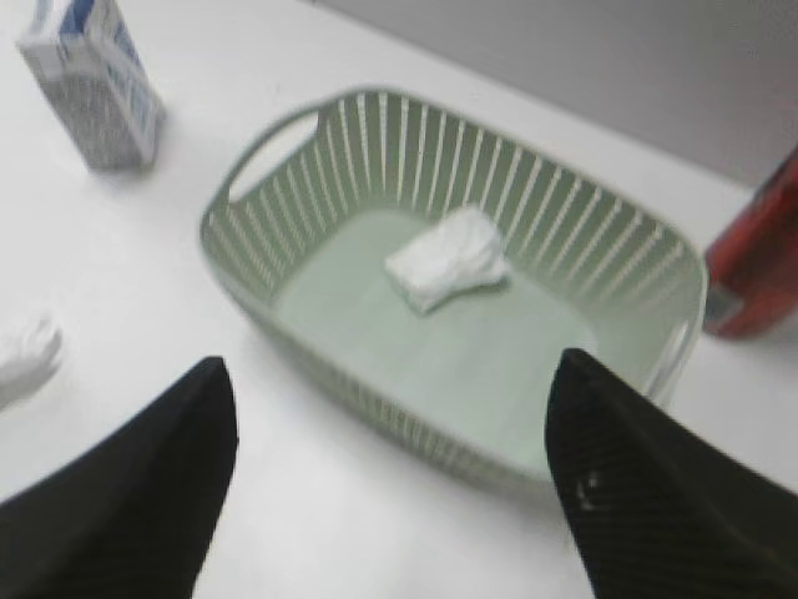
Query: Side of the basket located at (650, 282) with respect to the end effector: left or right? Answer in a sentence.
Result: From the hand's current position, the basket located at (650, 282) is to the right.
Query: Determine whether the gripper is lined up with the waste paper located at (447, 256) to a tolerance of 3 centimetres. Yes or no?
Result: no
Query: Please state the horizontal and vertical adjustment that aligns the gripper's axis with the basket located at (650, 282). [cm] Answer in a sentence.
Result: Aligning the claw with the basket located at (650, 282) in the gripper frame takes 12.3 centimetres right and 4.9 centimetres down.
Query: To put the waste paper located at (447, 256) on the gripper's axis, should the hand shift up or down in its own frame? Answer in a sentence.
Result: For pointing at the waste paper located at (447, 256), the required vertical shift in the gripper frame is down.
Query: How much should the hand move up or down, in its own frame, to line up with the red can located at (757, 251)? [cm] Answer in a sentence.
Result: The gripper's vertical error to the red can located at (757, 251), expressed in its own frame, is 3.7 centimetres down.
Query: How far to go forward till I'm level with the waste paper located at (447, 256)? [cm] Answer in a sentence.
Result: The gripper's remaining advance to be level with the waste paper located at (447, 256) is 20.7 centimetres.
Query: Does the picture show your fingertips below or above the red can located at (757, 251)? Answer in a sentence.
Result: The fingertips appear below the red can located at (757, 251) in the picture.
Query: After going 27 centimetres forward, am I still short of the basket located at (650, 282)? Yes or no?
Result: no
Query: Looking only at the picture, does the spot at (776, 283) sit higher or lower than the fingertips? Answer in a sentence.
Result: In the picture, the spot at (776, 283) appears higher than the fingertips.
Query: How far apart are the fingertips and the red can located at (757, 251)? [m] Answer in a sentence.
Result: The distance from the fingertips to the red can located at (757, 251) is 0.245 metres.
